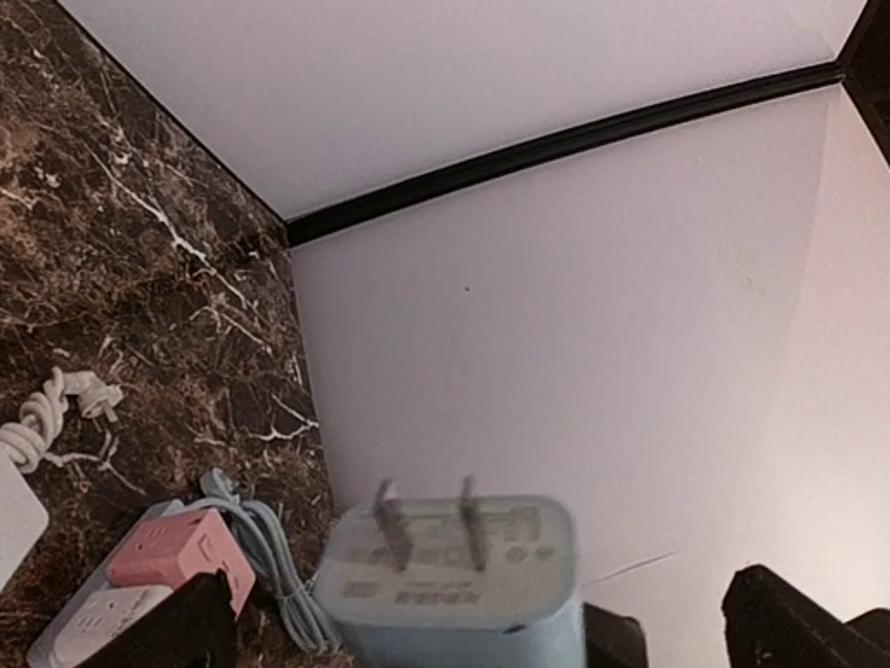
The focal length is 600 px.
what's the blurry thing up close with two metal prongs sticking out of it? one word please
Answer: charger
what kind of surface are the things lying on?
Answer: they're on a dark brown marble-patterned surface with pale veins.
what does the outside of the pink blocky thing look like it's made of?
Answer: it looks like it's made of plastic.
